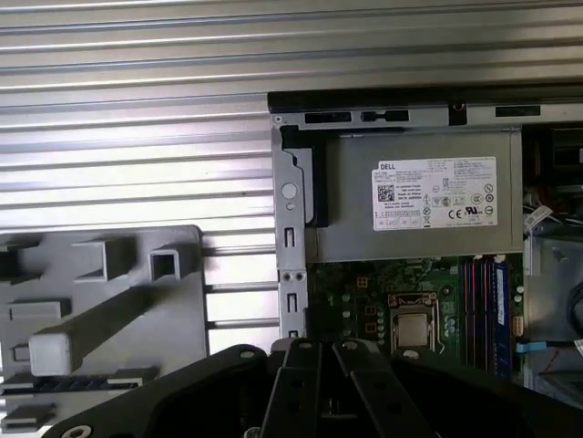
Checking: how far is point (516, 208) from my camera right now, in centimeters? 22.3 cm
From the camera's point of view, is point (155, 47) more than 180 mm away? Yes
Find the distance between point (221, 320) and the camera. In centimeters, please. 38.4 cm
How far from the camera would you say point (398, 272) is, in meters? 0.368 m
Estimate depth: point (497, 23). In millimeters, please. 359 mm
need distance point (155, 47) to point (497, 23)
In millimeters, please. 348 mm
